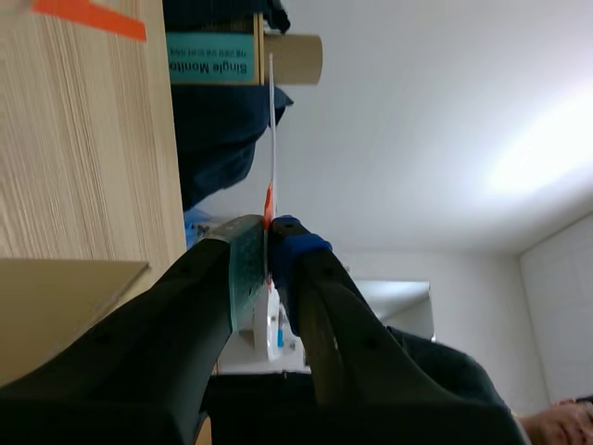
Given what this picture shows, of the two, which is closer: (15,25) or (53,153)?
(15,25)

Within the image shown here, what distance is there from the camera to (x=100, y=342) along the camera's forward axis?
6.3 cm

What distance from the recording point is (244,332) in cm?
245.7

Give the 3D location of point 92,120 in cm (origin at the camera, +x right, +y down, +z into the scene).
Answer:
(-17.8, -8.4, 30.3)

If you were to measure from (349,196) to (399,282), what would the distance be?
0.998m

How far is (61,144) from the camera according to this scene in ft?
0.876

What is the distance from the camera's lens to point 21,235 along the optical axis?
23.1 centimetres

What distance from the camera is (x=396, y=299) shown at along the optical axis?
2.813m

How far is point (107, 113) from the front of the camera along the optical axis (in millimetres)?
325

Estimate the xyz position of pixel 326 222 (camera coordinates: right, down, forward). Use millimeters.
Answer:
(149, 15, 2218)

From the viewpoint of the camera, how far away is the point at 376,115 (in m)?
1.303

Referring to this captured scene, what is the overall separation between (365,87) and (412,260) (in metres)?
1.711

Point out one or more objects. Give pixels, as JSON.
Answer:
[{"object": "paddle", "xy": [272, 120]}]

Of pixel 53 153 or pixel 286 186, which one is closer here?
pixel 53 153

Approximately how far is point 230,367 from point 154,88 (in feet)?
7.592

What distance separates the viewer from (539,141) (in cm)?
137.7

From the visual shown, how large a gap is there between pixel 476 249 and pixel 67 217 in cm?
263.3

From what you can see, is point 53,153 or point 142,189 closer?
point 53,153
